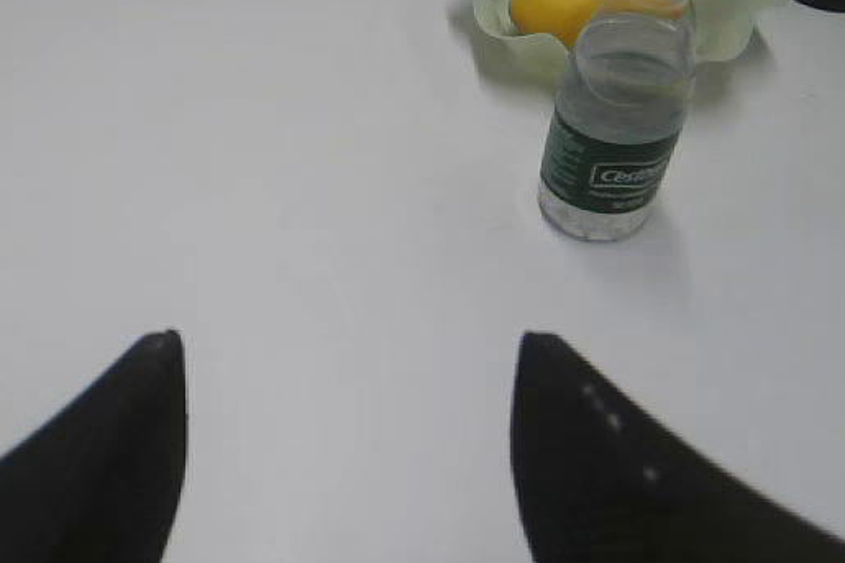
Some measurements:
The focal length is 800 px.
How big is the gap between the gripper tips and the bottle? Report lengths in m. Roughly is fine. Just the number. 0.29
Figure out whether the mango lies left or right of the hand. right
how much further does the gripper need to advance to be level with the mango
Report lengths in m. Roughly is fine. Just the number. 0.42
